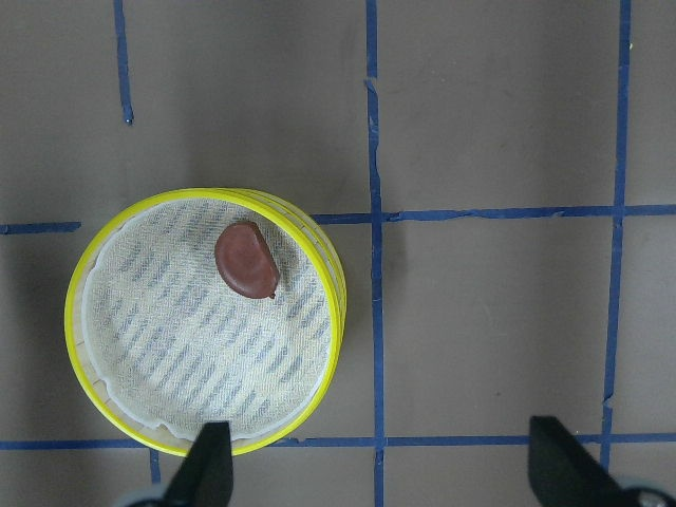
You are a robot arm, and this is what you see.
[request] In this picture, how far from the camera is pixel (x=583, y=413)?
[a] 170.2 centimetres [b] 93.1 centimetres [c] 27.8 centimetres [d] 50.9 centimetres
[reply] [d]
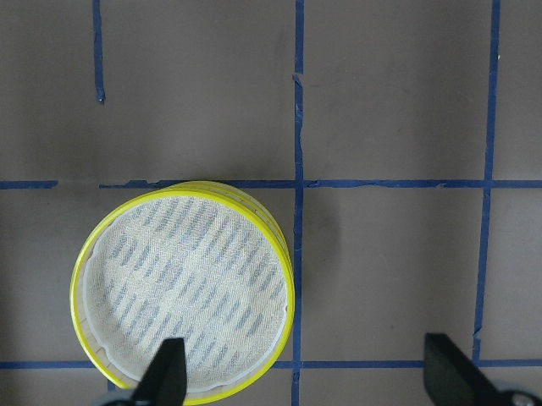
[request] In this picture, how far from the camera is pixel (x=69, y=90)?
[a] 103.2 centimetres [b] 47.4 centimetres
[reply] [b]
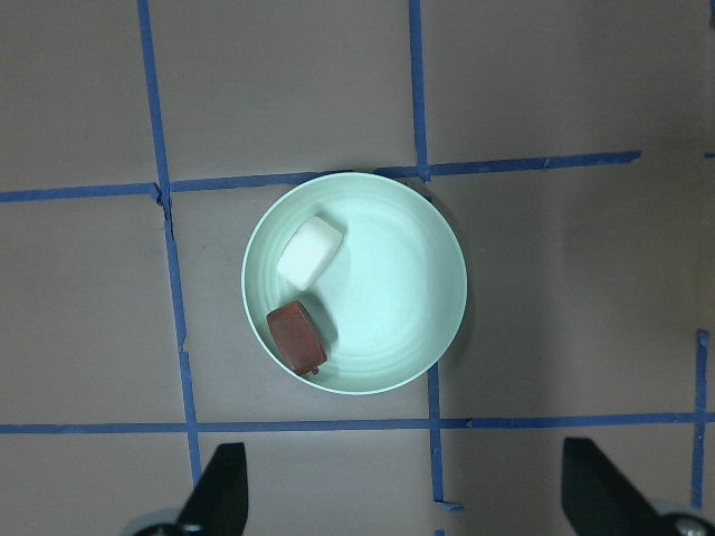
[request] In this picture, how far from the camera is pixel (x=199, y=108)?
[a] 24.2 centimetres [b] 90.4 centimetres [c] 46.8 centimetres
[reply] [c]
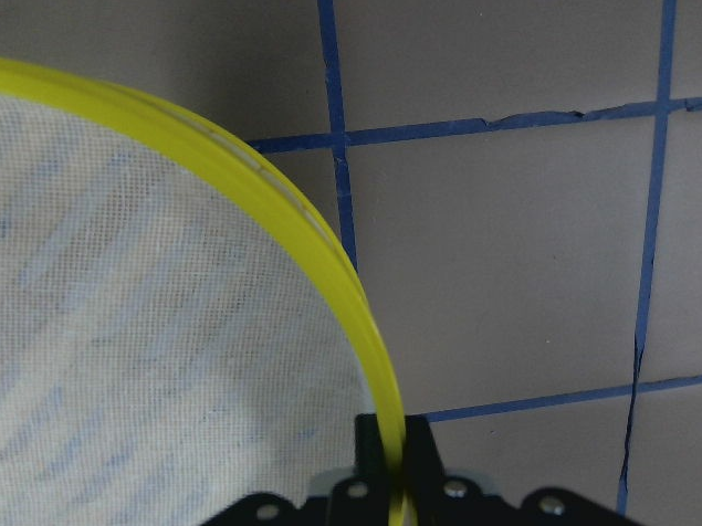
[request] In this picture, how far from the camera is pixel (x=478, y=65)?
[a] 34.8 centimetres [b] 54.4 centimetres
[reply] [a]
